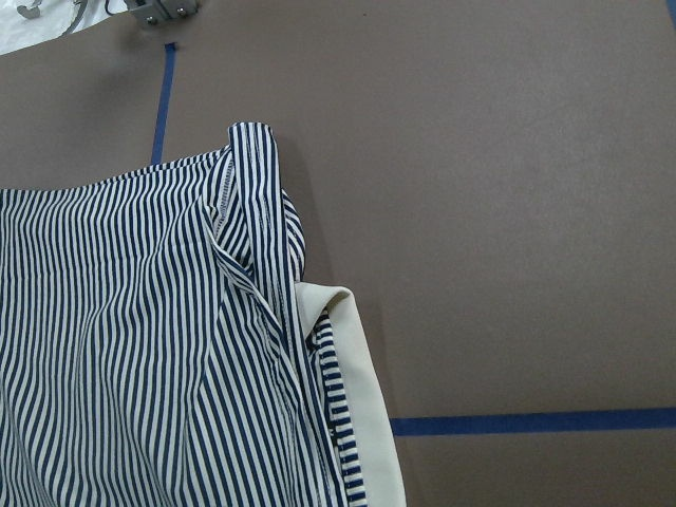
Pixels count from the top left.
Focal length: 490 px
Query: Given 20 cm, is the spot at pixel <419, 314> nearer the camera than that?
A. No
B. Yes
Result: A. No
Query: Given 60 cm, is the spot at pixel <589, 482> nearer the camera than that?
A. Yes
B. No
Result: A. Yes
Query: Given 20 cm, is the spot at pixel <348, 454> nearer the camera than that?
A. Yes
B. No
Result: B. No
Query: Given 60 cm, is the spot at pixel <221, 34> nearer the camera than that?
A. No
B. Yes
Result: B. Yes
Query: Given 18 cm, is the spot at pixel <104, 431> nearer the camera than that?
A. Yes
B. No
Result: B. No
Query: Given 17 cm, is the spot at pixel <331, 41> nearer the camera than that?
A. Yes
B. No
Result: B. No
